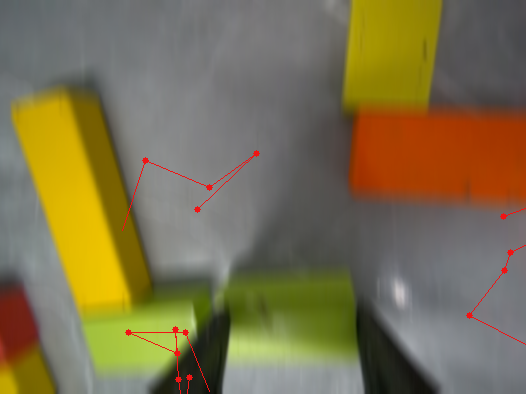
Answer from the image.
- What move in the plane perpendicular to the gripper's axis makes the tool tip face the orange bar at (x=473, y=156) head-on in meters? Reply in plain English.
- 0.064 m to the right and 0.064 m up in the gripper's frame.
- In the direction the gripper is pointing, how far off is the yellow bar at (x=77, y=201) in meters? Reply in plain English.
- That'd be 0.021 m.
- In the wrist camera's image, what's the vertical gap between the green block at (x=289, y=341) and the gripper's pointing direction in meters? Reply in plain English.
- The green block at (x=289, y=341) is 0.002 m down.
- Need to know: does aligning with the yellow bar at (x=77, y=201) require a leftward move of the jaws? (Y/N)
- Y
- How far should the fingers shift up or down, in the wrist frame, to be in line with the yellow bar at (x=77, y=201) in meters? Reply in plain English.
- Offset is 0.042 m up.
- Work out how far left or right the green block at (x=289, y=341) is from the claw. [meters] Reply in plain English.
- Around 0.002 m to the right.
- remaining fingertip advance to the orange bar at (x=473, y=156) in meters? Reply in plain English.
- 0.011 m ahead.
